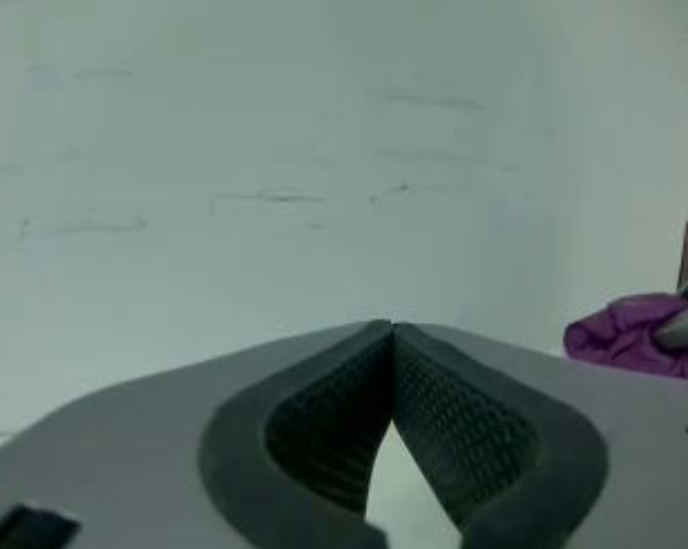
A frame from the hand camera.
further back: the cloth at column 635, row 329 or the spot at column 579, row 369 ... The cloth at column 635, row 329.
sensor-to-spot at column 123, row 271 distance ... 221 millimeters.
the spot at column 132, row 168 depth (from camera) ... 202 millimeters.
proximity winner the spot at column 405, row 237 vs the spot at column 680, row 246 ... The spot at column 405, row 237.
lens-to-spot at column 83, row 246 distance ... 205 millimeters.
